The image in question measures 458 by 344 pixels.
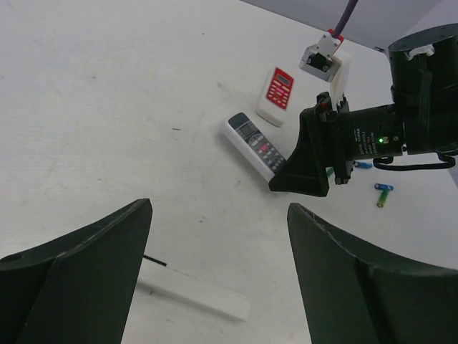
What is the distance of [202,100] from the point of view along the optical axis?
1.402 ft

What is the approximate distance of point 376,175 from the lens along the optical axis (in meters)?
0.551

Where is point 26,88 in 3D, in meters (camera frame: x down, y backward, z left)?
(-0.099, -0.314, 0.228)

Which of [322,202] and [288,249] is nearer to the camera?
[288,249]

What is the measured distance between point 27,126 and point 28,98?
3.8 centimetres

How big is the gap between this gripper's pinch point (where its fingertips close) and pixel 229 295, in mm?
182

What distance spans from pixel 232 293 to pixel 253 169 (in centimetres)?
18.1

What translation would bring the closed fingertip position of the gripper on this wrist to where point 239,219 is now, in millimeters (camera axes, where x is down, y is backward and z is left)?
(40, -219, -20)

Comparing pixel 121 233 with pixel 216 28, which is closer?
pixel 121 233

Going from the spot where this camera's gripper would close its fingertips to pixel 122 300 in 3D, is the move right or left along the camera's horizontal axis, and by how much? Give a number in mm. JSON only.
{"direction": "left", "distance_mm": 38}

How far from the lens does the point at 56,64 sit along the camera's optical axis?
343 mm

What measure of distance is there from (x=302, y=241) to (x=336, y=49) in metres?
0.227

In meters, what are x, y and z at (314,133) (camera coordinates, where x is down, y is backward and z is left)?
(-0.043, -0.290, -0.090)

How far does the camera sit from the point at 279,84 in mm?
505

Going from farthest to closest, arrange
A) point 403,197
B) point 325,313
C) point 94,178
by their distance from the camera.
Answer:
point 403,197 > point 94,178 > point 325,313

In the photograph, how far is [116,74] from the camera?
0.377 metres

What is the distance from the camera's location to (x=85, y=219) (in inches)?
11.24

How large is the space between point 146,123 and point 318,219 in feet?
0.987

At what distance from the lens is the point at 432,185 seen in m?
0.635

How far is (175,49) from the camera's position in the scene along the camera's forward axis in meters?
0.448

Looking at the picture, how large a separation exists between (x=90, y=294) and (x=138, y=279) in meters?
0.187

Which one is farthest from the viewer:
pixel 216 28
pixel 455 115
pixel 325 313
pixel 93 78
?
pixel 216 28

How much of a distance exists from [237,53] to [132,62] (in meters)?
0.202

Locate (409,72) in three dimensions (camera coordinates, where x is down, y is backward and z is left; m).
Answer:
(-0.089, -0.240, -0.157)

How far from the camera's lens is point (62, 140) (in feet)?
1.010

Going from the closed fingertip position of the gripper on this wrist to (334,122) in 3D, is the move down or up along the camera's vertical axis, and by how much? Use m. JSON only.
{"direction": "up", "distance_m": 0.071}

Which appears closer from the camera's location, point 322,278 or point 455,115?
point 322,278
